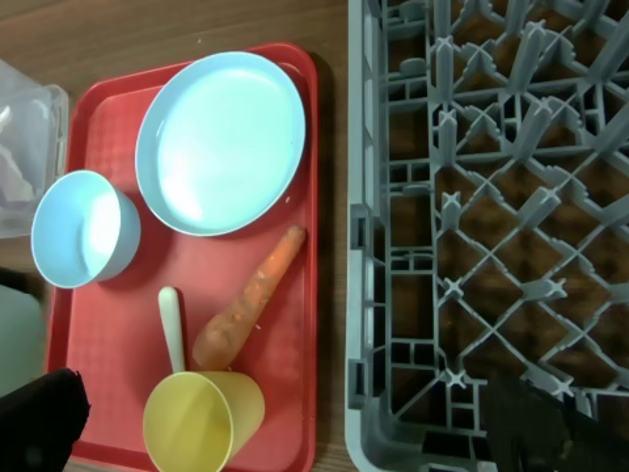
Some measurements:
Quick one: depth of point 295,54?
About 396mm.
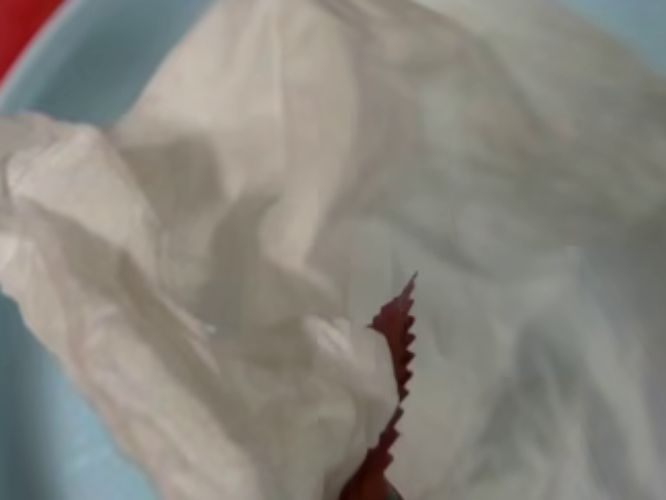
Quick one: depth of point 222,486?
About 67mm.
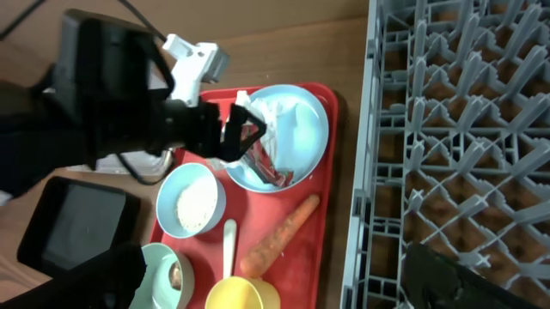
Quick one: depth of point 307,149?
About 426mm.
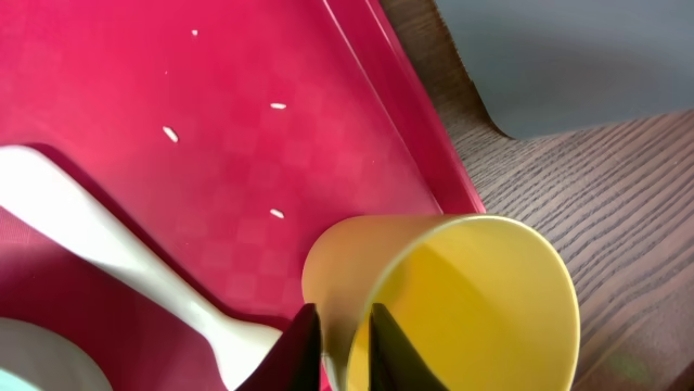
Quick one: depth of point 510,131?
About 184mm.
